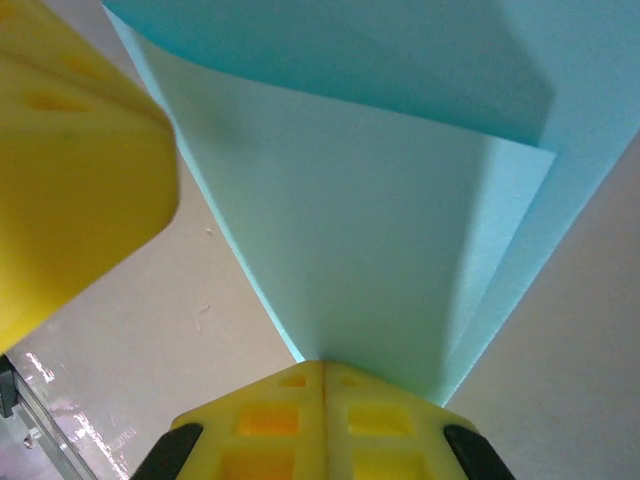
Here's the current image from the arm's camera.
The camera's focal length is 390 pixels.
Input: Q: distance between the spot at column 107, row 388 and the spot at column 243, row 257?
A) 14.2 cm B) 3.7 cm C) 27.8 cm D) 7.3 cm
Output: A
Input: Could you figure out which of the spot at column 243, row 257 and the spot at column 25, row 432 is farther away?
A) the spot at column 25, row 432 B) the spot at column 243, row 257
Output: A
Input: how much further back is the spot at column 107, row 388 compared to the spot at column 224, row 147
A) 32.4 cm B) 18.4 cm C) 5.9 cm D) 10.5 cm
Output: D
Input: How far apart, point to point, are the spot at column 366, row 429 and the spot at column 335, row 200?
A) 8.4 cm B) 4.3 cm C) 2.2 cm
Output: B
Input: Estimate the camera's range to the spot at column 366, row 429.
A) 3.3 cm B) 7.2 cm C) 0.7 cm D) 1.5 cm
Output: B
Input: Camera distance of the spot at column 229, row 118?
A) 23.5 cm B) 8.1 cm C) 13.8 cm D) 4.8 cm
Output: B
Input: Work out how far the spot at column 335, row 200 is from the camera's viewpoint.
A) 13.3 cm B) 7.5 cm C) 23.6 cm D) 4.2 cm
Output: B
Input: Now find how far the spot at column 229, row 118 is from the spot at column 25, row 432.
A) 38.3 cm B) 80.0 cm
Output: A
